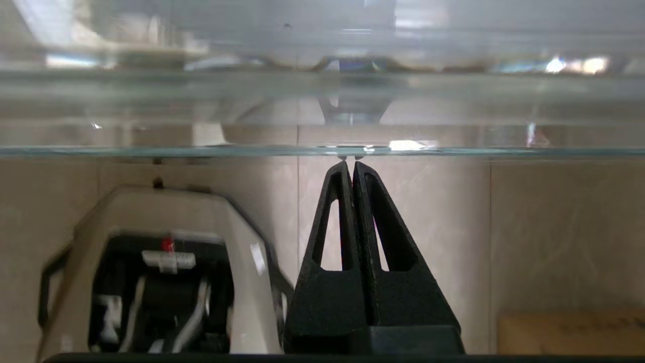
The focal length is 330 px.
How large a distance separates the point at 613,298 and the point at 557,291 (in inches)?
7.10

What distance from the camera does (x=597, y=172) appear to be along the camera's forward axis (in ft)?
3.41

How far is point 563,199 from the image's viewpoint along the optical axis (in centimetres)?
103.8

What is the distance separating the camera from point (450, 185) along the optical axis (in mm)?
1036

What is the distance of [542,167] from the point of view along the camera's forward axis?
1.03m

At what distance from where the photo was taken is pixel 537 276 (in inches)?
40.90

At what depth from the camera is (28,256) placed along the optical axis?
997mm

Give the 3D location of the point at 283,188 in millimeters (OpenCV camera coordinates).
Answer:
(-130, 35, 1031)

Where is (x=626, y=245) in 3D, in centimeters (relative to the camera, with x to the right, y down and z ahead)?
(96.1, 22.1, 104.3)

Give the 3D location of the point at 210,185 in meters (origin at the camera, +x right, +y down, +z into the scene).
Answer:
(-0.357, 0.025, 1.028)

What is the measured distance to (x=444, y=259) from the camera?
1.03m

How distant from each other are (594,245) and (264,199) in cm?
106.0

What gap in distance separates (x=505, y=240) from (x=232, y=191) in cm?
87.6

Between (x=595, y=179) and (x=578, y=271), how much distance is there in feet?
0.98

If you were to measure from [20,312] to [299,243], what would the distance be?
34.41 inches

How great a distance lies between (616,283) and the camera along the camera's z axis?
1.04 meters

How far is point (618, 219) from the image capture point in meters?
1.04

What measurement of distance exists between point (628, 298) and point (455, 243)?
0.58m
